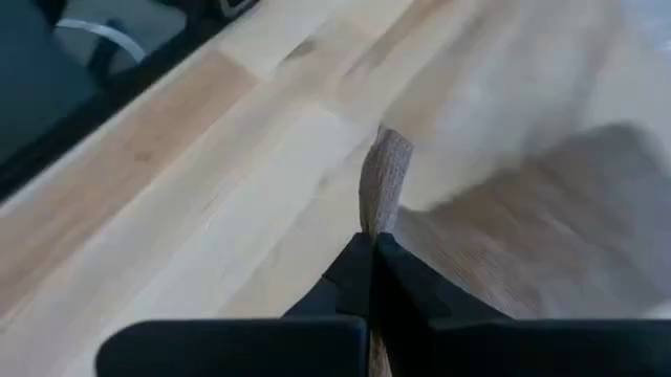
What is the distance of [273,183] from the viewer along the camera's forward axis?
226mm

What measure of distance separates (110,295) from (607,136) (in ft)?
1.25

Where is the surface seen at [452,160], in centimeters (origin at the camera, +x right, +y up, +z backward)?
(8.2, 2.1, -25.3)

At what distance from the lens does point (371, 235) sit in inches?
4.19

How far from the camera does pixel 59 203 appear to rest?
0.664 feet

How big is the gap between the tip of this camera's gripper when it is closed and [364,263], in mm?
27

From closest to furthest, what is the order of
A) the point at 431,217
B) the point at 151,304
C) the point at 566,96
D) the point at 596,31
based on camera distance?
the point at 151,304 < the point at 431,217 < the point at 566,96 < the point at 596,31

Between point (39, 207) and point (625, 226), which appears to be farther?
point (625, 226)

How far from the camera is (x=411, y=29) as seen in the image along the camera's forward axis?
293 mm

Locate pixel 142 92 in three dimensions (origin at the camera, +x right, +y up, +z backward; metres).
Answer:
(-0.139, 0.068, -0.235)

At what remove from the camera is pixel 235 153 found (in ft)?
0.75

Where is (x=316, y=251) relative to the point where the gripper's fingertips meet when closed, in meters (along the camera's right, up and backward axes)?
(-0.027, -0.021, -0.106)

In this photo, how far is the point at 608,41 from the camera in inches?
12.78

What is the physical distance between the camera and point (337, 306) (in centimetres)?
6.2

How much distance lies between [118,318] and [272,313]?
83 millimetres

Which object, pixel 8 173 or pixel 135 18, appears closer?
pixel 8 173

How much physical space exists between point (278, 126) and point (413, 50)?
0.14m

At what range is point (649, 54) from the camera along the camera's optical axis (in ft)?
1.07

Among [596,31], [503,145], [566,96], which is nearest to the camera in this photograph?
[503,145]

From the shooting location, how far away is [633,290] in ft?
0.78

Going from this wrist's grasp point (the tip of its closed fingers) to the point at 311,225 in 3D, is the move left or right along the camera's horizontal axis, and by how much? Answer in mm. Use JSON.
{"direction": "left", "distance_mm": 30}

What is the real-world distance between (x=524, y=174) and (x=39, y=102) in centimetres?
34.4

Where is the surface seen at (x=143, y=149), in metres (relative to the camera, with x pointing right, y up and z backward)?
(-0.130, 0.026, -0.221)

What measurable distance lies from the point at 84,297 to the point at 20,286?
1.33 inches

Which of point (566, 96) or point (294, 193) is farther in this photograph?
point (566, 96)

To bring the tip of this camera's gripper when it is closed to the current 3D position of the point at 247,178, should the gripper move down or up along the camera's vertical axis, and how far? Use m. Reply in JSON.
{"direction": "up", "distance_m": 0.026}

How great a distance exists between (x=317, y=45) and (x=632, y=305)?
29.9cm
